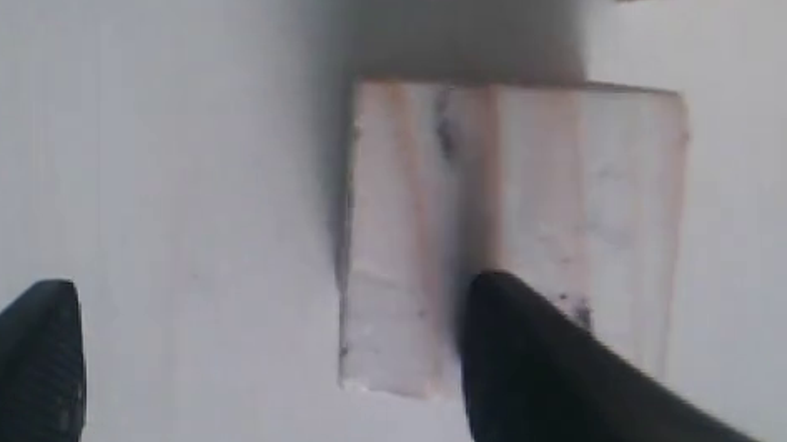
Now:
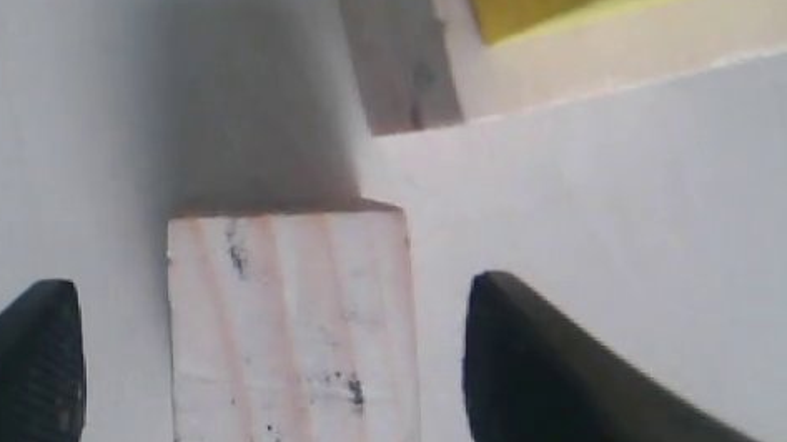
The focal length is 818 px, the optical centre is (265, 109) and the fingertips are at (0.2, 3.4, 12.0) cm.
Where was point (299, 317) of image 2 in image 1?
[521, 221]
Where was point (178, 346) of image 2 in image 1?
[358, 239]
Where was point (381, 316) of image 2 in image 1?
[633, 231]
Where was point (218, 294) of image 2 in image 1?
[416, 183]
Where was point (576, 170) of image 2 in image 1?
out of view
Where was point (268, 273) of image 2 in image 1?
[487, 162]
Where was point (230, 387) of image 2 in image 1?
[419, 296]
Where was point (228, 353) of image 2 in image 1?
[421, 255]
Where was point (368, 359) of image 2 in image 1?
[606, 284]
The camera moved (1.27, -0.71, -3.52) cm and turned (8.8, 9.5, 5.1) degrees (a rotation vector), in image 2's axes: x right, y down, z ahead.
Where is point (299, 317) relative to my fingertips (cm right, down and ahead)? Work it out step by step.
Same point in image 1: (521, 221)
Lens distortion: small
With the camera's turn undone = (521, 221) rotated by (-8.8, -9.5, -5.1) degrees = (398, 329)
Shift in x = 398 - 299 = 99 px
Pixels from centre = 398 - 265 = 133 px
Depth = (focal length * move right - pixels from centre * move ahead) / shift = (818 * 1.27 - 133 * (-3.52)) / 99 = (1038.86 - (-468.16)) / 99 = 1507.02 / 99 = 15.2 cm
Right of the camera = (x - centre x) * depth / focal length = (299 - 265) * 15.2 / 818 = 0.6 cm
Down from the camera = (y - centre y) * depth / focal length = (317 - 109) * 15.2 / 818 = 3.9 cm
From the fingertips = (right, down, depth) - fingertips = (0.6, 3.9, 15.2) - (0.2, 3.4, 12.0) = (0.4, 0.5, 3.2) cm
Between the fingers? no
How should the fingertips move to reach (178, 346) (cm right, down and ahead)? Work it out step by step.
Same point in image 1: (358, 239)
Lens distortion: small
With the camera's turn undone = (358, 239) rotated by (-8.8, -9.5, -5.1) degrees = (240, 368)
Shift in x = 240 - 178 = 62 px
Pixels from centre = 240 - 265 = -25 px
Depth = (focal length * move right - pixels from centre * move ahead) / shift = (818 * 1.27 - (-25) * (-3.52)) / 62 = (1038.86 - 88) / 62 = 950.86 / 62 = 15.3 cm
Right of the camera = (x - centre x) * depth / focal length = (178 - 265) * 15.3 / 818 = -1.6 cm
Down from the camera = (y - centre y) * depth / focal length = (346 - 109) * 15.3 / 818 = 4.4 cm
From the fingertips = (right, down, depth) - fingertips = (-1.6, 4.4, 15.3) - (0.2, 3.4, 12.0) = (-1.8, 1.0, 3.3) cm
Between the fingers? no
